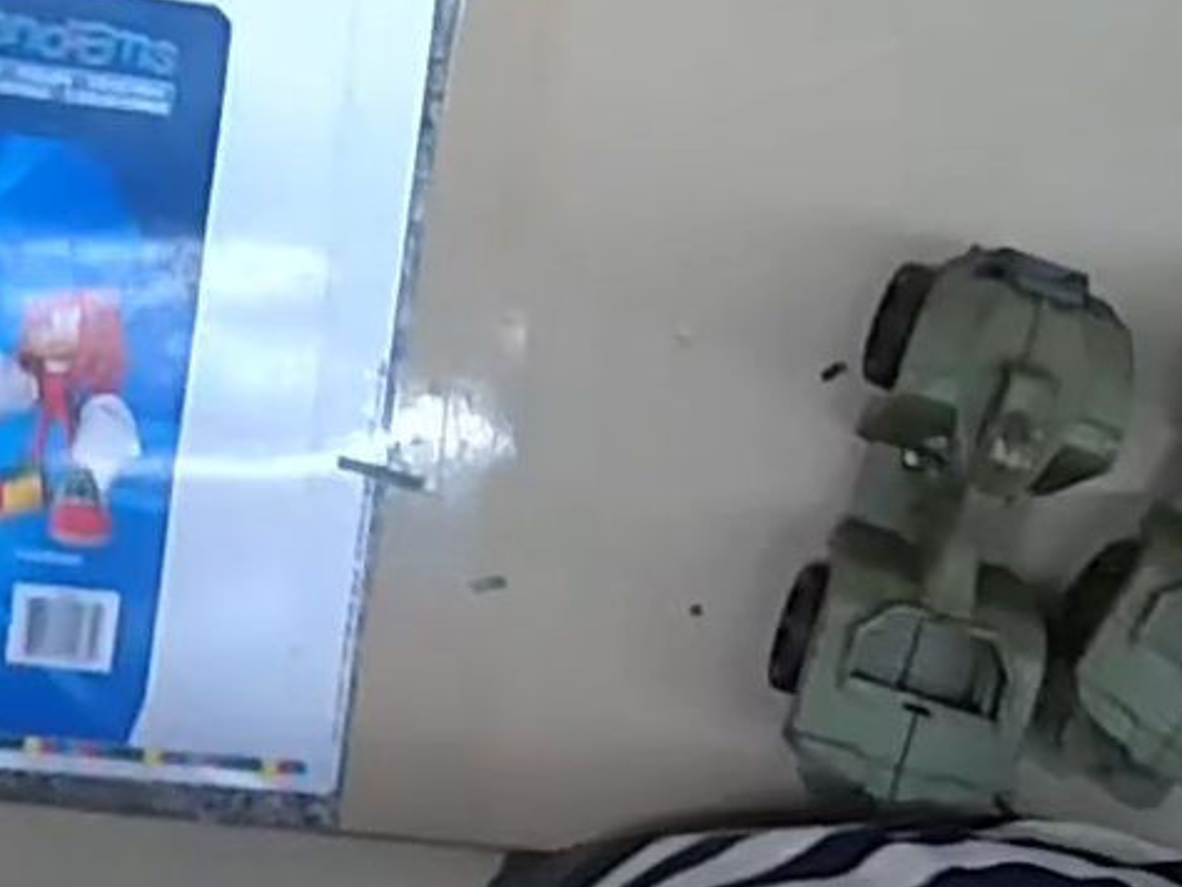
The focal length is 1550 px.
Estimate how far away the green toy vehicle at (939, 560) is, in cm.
54.0
